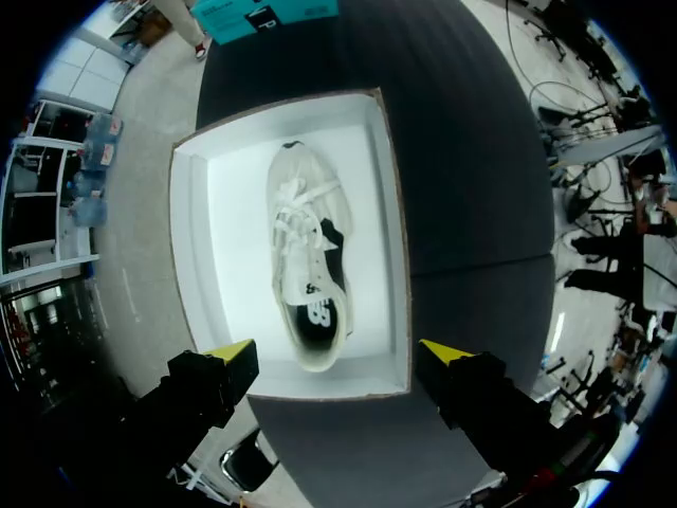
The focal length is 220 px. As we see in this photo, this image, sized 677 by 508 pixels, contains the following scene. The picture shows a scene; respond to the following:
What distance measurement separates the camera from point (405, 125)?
295 mm

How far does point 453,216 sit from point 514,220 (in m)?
0.134

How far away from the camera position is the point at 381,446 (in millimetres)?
380

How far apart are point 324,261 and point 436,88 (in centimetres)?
36.1

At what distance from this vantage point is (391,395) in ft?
0.804

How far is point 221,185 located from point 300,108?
18.9 cm

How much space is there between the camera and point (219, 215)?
1.077ft

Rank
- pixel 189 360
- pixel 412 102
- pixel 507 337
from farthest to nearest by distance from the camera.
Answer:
pixel 507 337, pixel 412 102, pixel 189 360

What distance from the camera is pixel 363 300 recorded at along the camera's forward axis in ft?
1.092

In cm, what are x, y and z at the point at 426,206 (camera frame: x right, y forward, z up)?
(13.1, 31.2, 8.0)

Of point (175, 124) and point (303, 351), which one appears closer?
point (303, 351)

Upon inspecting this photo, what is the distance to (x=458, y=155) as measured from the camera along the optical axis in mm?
296

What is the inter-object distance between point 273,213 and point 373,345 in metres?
0.252

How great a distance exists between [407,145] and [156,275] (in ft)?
1.805

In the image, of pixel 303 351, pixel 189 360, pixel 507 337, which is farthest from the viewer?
pixel 507 337

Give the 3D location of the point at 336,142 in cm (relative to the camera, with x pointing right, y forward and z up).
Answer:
(-0.4, 30.4, 17.9)

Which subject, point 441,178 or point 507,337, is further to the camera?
point 507,337

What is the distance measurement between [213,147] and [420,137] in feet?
1.068

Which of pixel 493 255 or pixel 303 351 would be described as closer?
pixel 303 351

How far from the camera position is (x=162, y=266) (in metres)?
0.389

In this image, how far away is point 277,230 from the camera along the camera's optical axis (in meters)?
0.237

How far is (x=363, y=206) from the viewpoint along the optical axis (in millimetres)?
316

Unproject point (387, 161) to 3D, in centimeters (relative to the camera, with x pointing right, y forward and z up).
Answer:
(5.3, 22.8, 11.0)
